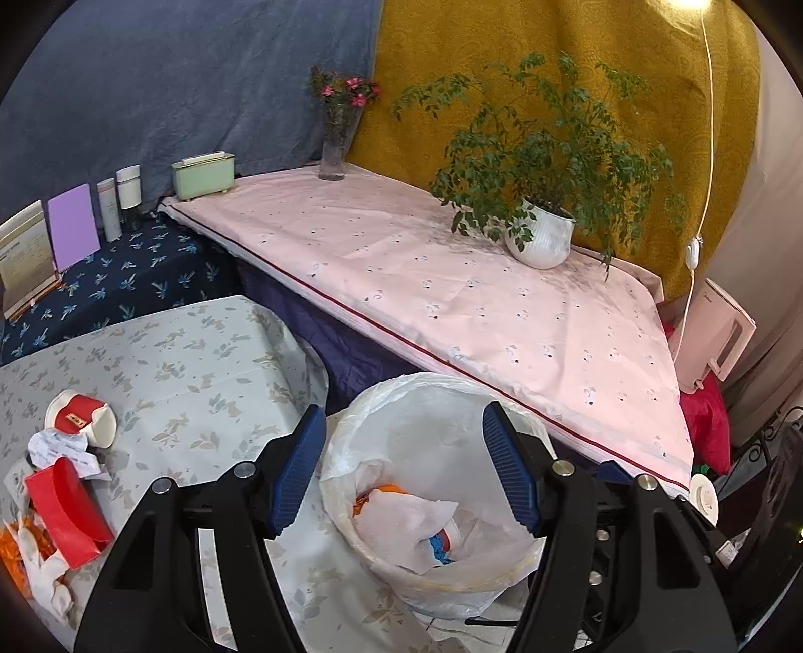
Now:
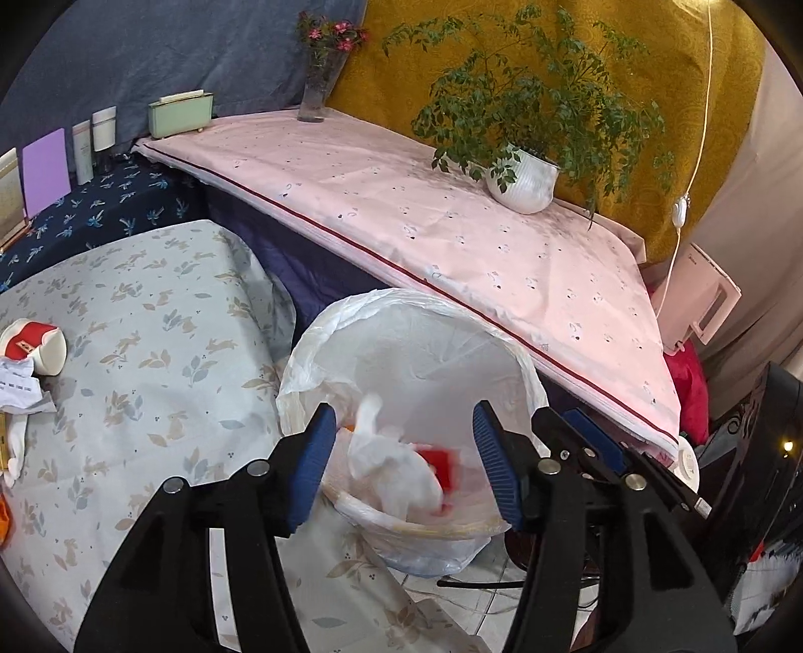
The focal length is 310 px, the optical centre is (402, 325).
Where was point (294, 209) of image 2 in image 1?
[323, 290]
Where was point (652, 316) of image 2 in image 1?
[668, 361]
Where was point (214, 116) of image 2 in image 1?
[237, 176]
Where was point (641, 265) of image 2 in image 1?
[659, 304]
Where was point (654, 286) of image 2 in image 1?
[673, 322]
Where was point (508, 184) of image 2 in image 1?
[526, 242]
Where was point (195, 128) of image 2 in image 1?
[219, 190]
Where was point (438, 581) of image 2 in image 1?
[466, 620]
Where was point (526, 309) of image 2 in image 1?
[542, 382]
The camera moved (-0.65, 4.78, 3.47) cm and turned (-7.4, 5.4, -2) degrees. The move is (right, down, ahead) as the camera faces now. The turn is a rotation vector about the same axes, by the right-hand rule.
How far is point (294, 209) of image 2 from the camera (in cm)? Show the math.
In image 1: (323, 290)
Lens distortion: too large to triangulate
Depth ≈ 38.3 cm
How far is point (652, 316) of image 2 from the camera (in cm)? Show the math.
In image 1: (668, 361)
Lens distortion: too large to triangulate
Depth ≈ 46.8 cm
